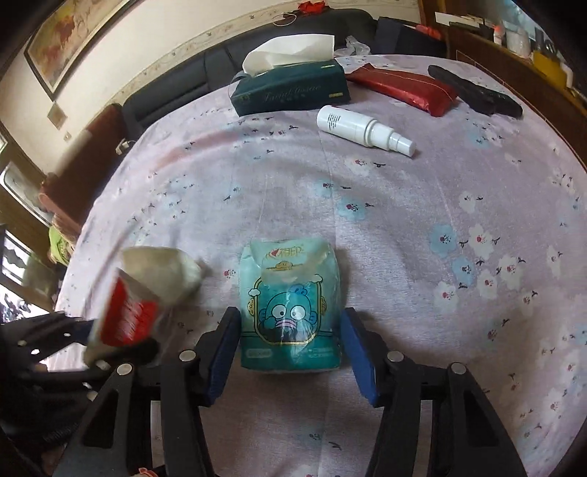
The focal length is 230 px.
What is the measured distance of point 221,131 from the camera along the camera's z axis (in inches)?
9.69

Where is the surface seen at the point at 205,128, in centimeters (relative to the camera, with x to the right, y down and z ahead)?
(-13.8, -20.4, 30.7)

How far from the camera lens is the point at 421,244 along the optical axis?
12.8 centimetres

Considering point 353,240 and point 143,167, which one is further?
point 143,167

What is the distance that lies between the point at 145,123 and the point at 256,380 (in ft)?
5.841

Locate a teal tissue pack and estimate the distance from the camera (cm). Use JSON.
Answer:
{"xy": [290, 305], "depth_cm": 11.4}

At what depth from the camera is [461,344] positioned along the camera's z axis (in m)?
0.093

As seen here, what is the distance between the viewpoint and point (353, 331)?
9.3 cm

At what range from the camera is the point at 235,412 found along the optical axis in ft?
0.366

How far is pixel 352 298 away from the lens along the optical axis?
12.7 centimetres

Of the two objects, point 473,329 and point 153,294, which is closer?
point 473,329

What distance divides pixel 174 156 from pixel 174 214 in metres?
0.130

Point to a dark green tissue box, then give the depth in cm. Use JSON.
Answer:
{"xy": [290, 92], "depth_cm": 22.0}

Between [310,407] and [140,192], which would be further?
[140,192]

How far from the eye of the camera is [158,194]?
25.0cm

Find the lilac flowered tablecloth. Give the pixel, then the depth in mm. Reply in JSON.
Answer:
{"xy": [477, 220], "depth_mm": 121}

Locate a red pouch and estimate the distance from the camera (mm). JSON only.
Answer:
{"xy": [404, 88], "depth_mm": 201}

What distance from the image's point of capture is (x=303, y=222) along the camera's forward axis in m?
0.163

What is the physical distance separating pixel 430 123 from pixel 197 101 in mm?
522

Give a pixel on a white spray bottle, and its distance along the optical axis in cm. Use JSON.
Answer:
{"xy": [363, 130], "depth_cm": 16.7}

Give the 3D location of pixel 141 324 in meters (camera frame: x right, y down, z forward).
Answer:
(-0.096, 0.045, 0.118)

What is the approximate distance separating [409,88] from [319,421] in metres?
0.347
